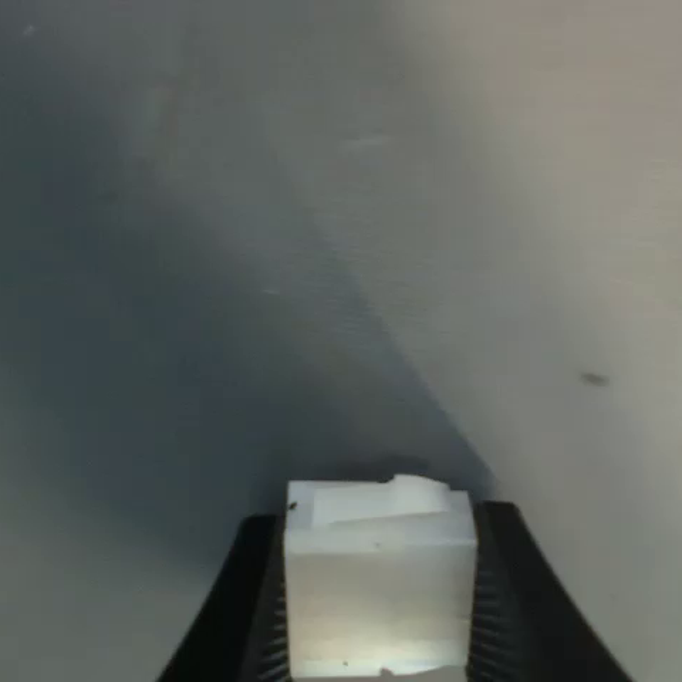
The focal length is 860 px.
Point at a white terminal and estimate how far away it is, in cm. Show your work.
Location: (380, 554)
Endpoints: (285, 580), (474, 572)
Size in the image = √((474 − 285)² + (580 − 572)²) = 189 px
Real size ≈ 2.4 cm
Distance from the camera = focal length × real size ÷ size in the image = 860 × 2.4 ÷ 189 = 10.9 cm
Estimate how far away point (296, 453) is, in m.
0.117
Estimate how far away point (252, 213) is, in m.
0.100
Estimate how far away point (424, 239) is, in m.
0.102
